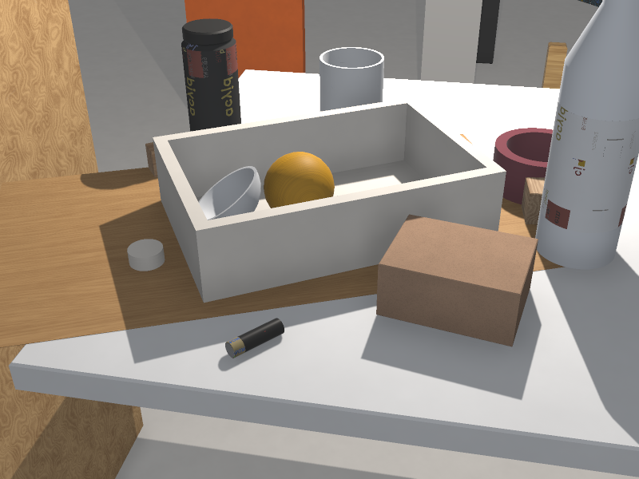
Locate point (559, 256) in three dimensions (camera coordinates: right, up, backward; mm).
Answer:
(226, -16, -731)

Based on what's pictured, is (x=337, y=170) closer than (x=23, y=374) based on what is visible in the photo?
No

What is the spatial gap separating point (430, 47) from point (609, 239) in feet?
7.73

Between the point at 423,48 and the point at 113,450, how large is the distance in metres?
1.99

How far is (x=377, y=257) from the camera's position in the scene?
0.73 meters

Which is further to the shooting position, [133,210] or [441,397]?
[133,210]

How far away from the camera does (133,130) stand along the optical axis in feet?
9.93

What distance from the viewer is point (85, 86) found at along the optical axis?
3.43m

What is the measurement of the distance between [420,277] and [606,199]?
19.3cm

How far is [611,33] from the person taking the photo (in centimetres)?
62.7

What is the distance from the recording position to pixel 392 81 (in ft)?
3.77

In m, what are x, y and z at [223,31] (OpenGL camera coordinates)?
(-0.108, 0.233, -0.870)

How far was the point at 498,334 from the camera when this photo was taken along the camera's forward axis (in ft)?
2.08

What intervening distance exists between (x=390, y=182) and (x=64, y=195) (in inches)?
14.29

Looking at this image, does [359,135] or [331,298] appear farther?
[359,135]

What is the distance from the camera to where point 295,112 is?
1.05m

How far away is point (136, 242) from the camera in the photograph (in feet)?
2.45

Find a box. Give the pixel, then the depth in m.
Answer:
(457, 279), 0.624 m

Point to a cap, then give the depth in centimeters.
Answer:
[145,255], 72.8 centimeters
